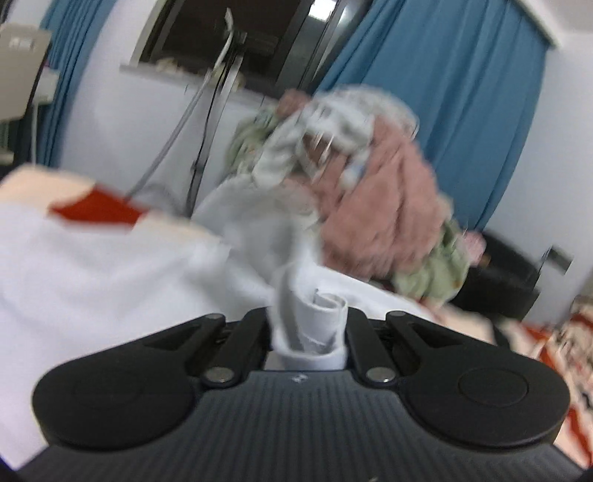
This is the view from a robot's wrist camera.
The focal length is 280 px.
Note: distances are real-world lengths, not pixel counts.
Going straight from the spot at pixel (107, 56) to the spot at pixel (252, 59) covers 2.7 ft.
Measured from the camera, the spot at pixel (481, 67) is 4.1 ft away.
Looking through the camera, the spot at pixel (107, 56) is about 3.2 ft away.
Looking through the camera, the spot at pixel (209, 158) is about 3.9 ft away.
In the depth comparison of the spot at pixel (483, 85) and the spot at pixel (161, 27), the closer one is the spot at pixel (161, 27).
